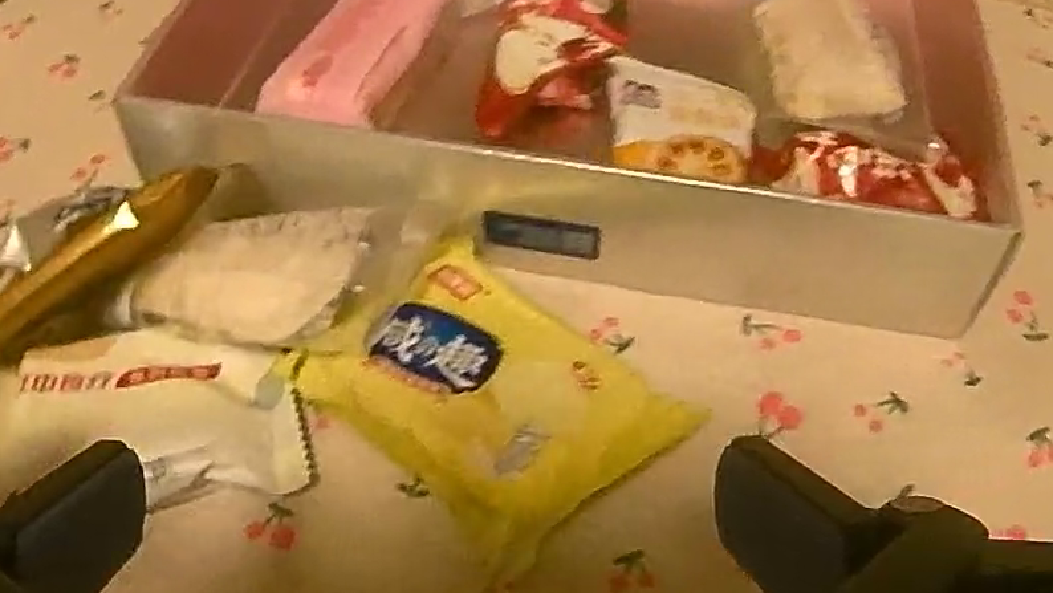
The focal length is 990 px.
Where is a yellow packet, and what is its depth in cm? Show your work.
Location: (463, 378)
Edges: (420, 478), (564, 323)
Size in pixels = sqrt((564 - 420)^2 + (478 - 323)^2) = 212 px
True size: about 5.1 cm
Distance = focal length * true size / size in pixels = 990 * 5.1 / 212 = 23.8 cm
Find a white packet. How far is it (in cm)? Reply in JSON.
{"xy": [204, 414], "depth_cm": 24.2}
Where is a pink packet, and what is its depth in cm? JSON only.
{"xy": [352, 73], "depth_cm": 29.7}
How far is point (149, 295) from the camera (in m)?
0.257
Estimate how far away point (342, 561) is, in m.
0.222
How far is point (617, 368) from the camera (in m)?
0.231
